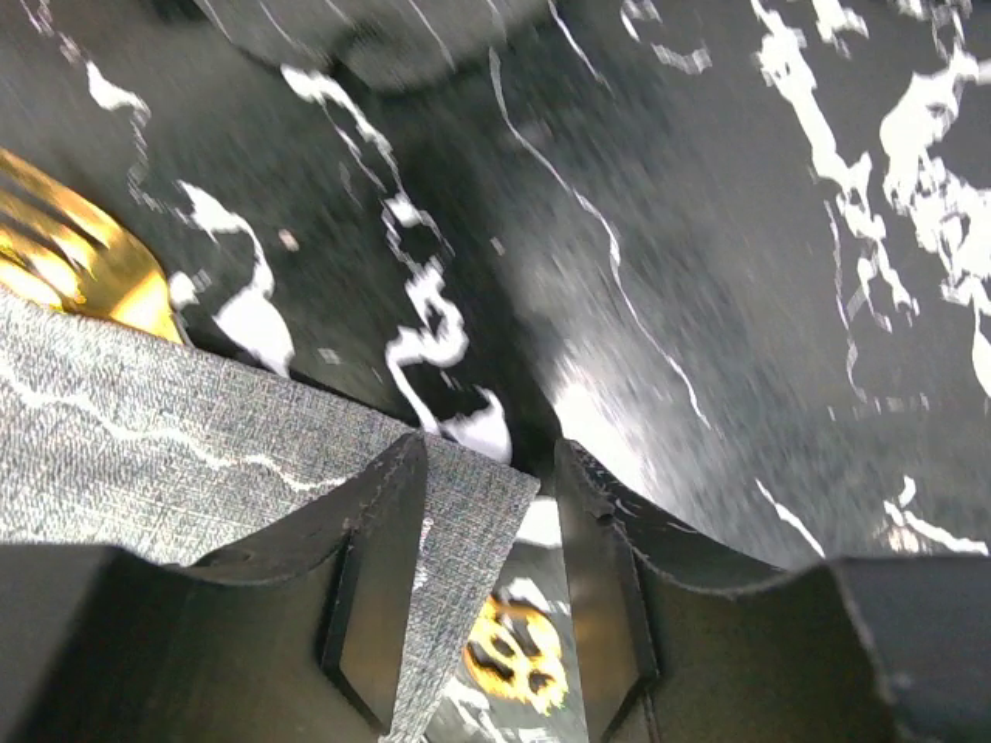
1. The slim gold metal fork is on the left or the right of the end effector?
Left.
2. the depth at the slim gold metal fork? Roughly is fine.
140 millimeters.
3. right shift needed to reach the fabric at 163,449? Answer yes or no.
No.
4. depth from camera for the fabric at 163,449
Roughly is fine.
146 millimeters.
